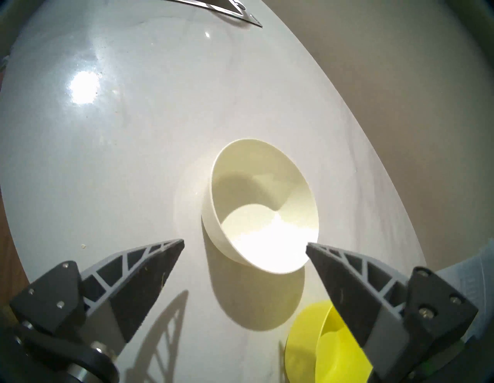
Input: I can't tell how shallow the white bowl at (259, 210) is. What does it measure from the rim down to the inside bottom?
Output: 1.8 in
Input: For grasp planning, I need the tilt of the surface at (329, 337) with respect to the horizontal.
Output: 1°
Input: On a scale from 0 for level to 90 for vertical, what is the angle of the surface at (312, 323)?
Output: 74°
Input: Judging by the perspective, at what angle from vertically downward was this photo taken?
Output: 43°
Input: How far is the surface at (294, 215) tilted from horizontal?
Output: 82°
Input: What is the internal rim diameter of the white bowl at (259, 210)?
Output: 4.4 in
